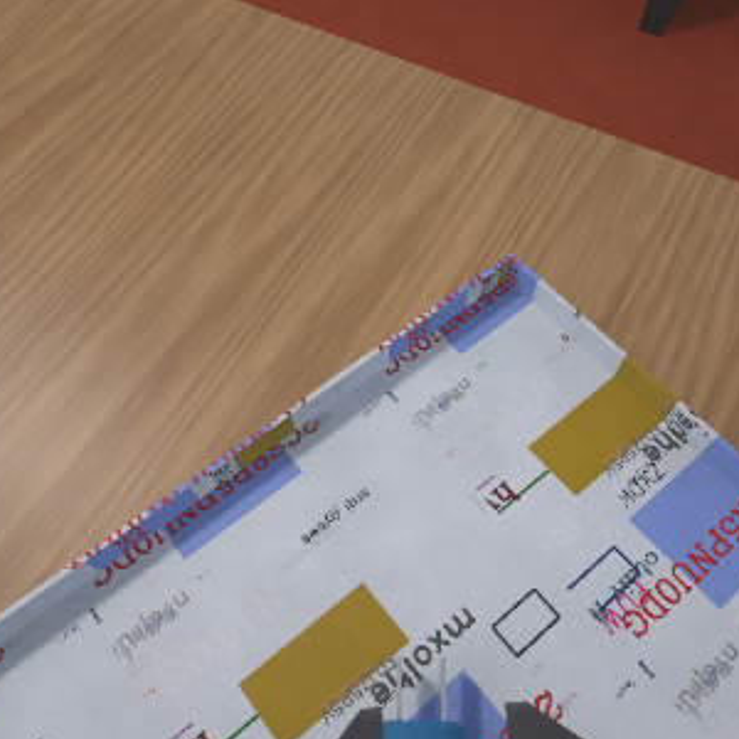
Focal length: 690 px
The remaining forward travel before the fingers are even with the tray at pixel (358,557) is 10.0 cm.
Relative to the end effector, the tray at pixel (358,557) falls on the left.
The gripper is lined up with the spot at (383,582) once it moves 1.1 cm left and 0.2 cm up.
